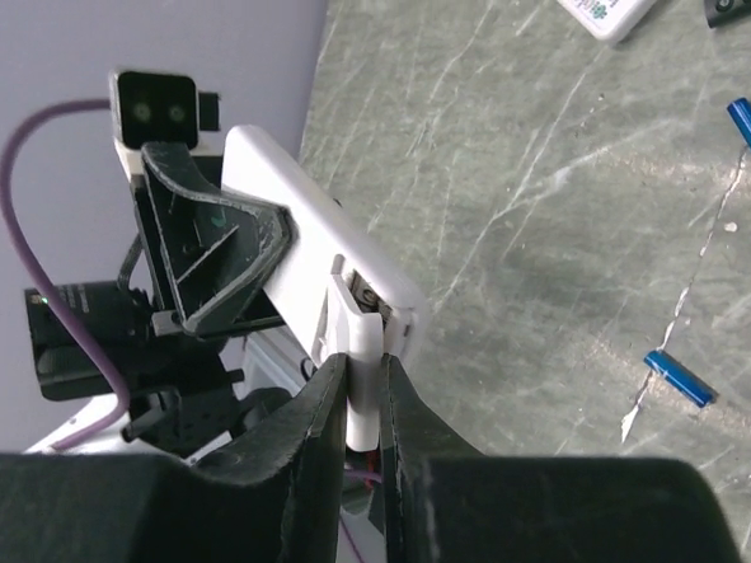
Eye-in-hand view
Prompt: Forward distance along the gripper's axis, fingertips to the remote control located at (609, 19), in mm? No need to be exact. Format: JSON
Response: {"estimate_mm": 273}

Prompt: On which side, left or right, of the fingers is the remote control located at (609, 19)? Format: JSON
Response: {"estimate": "right"}

